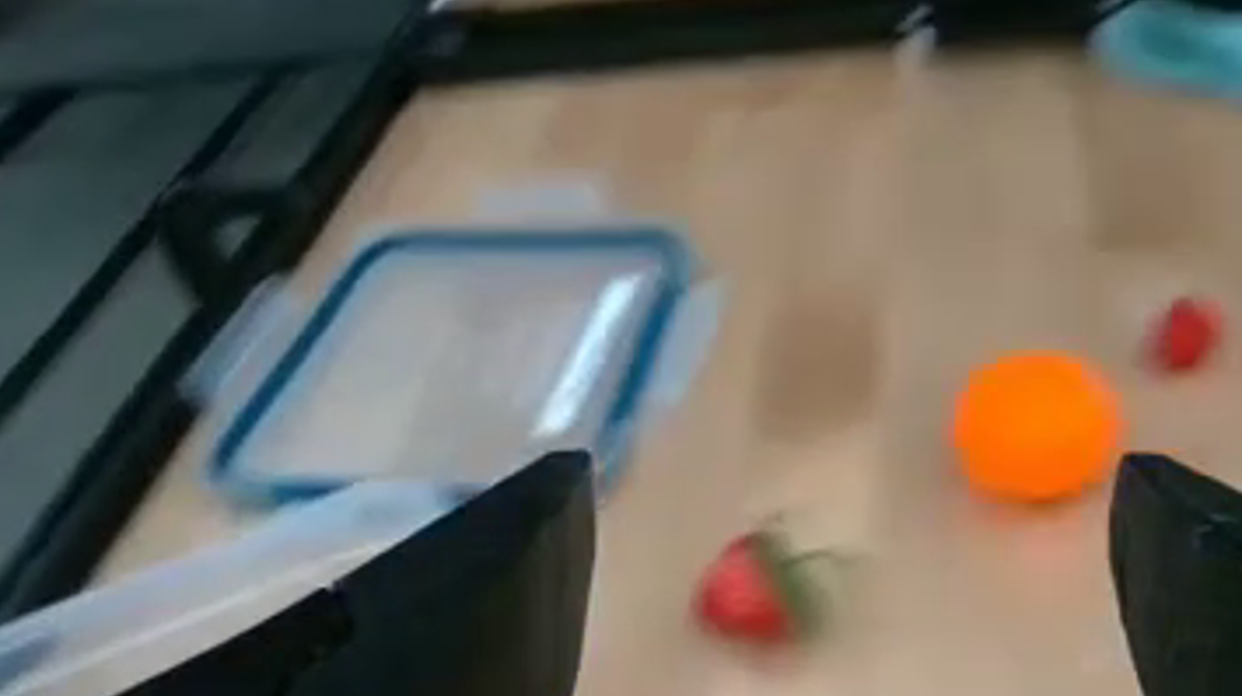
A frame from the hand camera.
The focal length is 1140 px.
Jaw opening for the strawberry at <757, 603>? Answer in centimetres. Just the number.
4
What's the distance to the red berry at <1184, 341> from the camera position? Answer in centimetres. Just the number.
41
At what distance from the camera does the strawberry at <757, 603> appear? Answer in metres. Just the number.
0.34
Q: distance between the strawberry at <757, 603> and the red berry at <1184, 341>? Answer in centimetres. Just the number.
19
